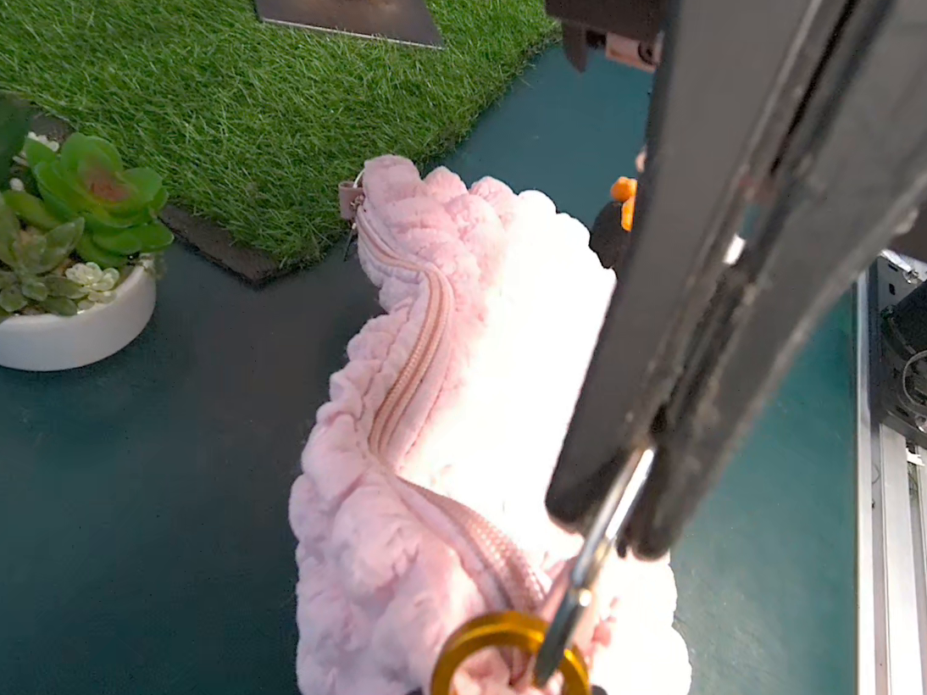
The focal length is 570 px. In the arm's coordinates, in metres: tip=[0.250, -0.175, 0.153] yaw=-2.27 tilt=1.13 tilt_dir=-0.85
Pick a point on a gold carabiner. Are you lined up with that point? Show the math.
Gold carabiner: pixel (514, 630)
Going straight down, the gripper lands at: (514, 690)
Error right in the picture ≈ -0.002 m
Error up in the picture ≈ 0.007 m
Picture right, in the arm's axes = (cos(yaw), sin(yaw)) = (cos(-2.27), sin(-2.27)) = (-0.644, -0.765)
Picture up, in the arm's axes = (-sin(yaw), cos(yaw)) = (0.765, -0.644)
Move = error right · picture right + error up · picture up = -0.002 · (-0.644, -0.765) + 0.007 · (0.765, -0.644) = (0.007, -0.003) m
Target = tip + move = (0.250, -0.175) + (0.007, -0.003) = (0.257, -0.178) m
Length of the move = √(0.007² + (-0.003)²) = 0.008 m
Lined up (within 0.02 m)? 0.008 < 0.02, so yes
